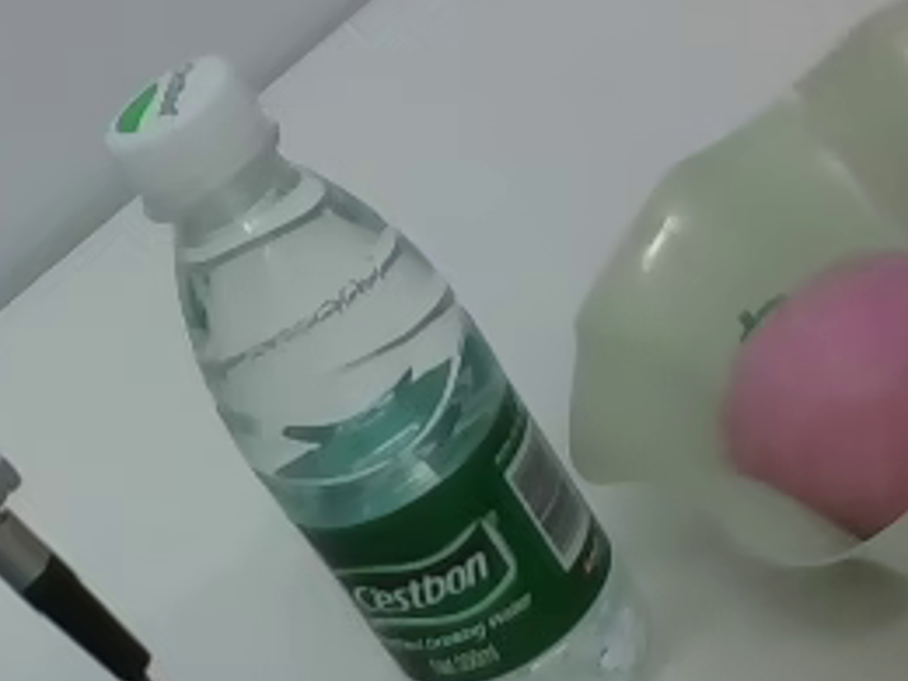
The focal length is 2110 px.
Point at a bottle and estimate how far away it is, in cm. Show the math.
Position in the image: (361, 392)
Endpoints: (262, 477), (477, 334)
Apparent size = sqrt((477 - 262)^2 + (477 - 334)^2) = 258 px
Real size: about 5.7 cm
Depth = focal length * real size / apparent size = 2110 * 5.7 / 258 = 46.6 cm
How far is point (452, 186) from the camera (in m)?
0.762
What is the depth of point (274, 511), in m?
0.661
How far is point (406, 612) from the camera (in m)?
0.479
